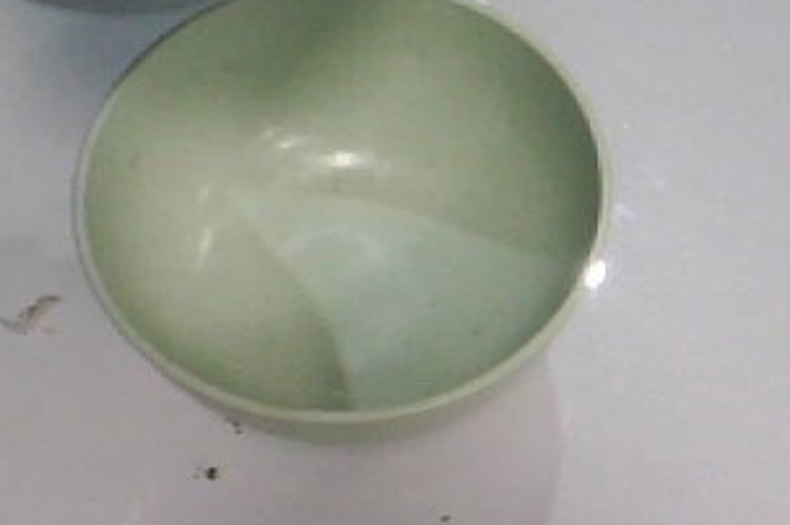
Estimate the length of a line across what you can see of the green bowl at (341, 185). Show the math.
Physical size ≈ 12.7 cm
Opposite edges: (79, 201), (601, 201)
Size in the image = 601 - 79 = 522 px
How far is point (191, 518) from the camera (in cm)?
34.4
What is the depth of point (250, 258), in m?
0.358
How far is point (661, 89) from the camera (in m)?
0.409
